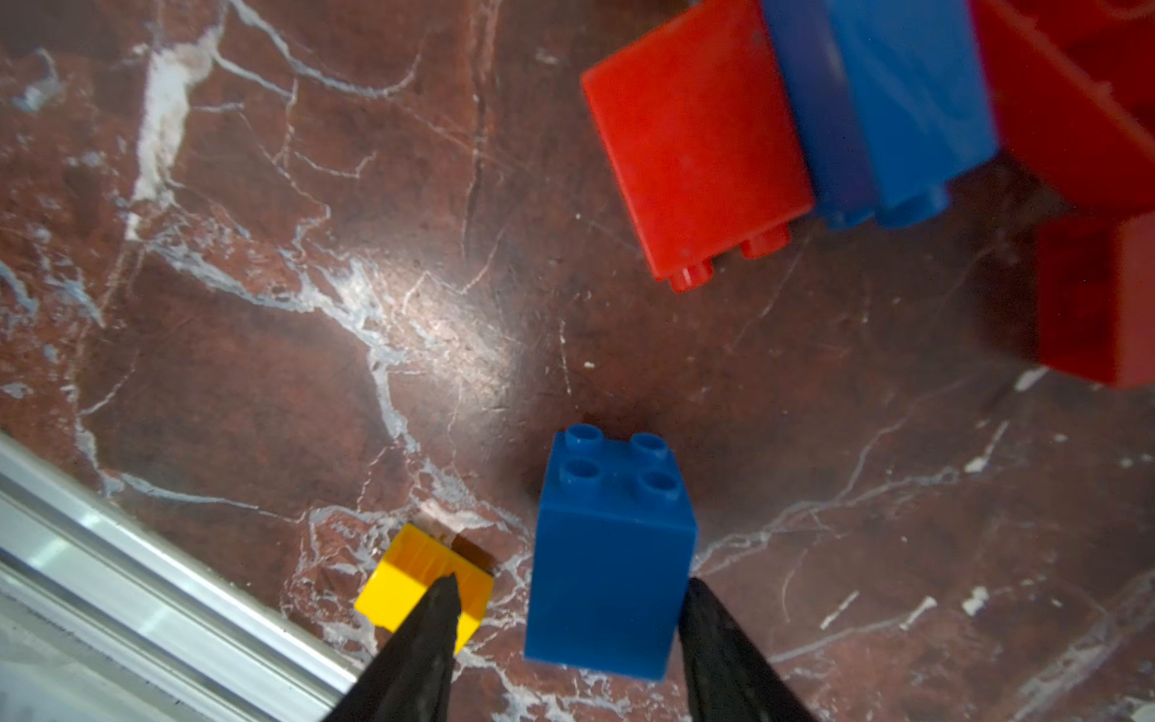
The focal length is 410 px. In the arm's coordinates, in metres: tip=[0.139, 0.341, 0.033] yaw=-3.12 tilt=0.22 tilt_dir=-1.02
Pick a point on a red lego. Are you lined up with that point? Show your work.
Red lego: at (687, 96)
Going straight down, the gripper lands at: (558, 595)
Gap right in the image ≈ 0.023 m
Gap up in the image ≈ 0.098 m
Image right, in the arm's axes = (cos(yaw), sin(yaw)) = (cos(-3.12), sin(-3.12)) = (-1.000, -0.022)
Image up, in the arm's axes = (-sin(yaw), cos(yaw)) = (0.022, -1.000)
Move = gap right × image right + gap up × image up = 0.023 × (-1.000, -0.022) + 0.098 × (0.022, -1.000) = (-0.021, -0.099) m
New position = tip + move = (0.139, 0.341) + (-0.021, -0.099) = (0.118, 0.242) m
Distance to move = √((-0.021)² + (-0.099)²) = 0.101 m
Lined up (within 0.02 m)? 0.101 ≥ 0.02, so no
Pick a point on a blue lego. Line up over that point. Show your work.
Blue lego: at (615, 543)
Going straight down, the gripper lands at: (558, 595)
Gap right in the image ≈ 0.012 m
Gap up in the image ≈ 0.020 m
Image right, in the arm's axes = (cos(yaw), sin(yaw)) = (cos(-3.12), sin(-3.12)) = (-1.000, -0.022)
Image up, in the arm's axes = (-sin(yaw), cos(yaw)) = (0.022, -1.000)
Move = gap right × image right + gap up × image up = 0.012 × (-1.000, -0.022) + 0.020 × (0.022, -1.000) = (-0.012, -0.020) m
New position = tip + move = (0.139, 0.341) + (-0.012, -0.020) = (0.127, 0.321) m
Distance to move = √((-0.012)² + (-0.020)²) = 0.023 m
Lined up to begin with (within 0.02 m)? 0.023 ≥ 0.02, so no
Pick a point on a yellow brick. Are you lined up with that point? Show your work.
Yellow brick: at (418, 560)
Going straight down, the gripper lands at: (558, 595)
Gap right in the image ≈ -0.040 m
Gap up in the image ≈ -0.006 m, after correcting for the viewing angle (in raw pixels, the point is above the landing spot)
Image right, in the arm's axes = (cos(yaw), sin(yaw)) = (cos(-3.12), sin(-3.12)) = (-1.000, -0.022)
Image up, in the arm's axes = (-sin(yaw), cos(yaw)) = (0.022, -1.000)
Move = gap right × image right + gap up × image up = -0.040 × (-1.000, -0.022) + (-0.006) × (0.022, -1.000) = (0.040, 0.007) m
New position = tip + move = (0.139, 0.341) + (0.040, 0.007) = (0.179, 0.348) m
Distance to move = √(0.040² + 0.007²) = 0.041 m
Lined up (within 0.02 m)? 0.041 ≥ 0.02, so no
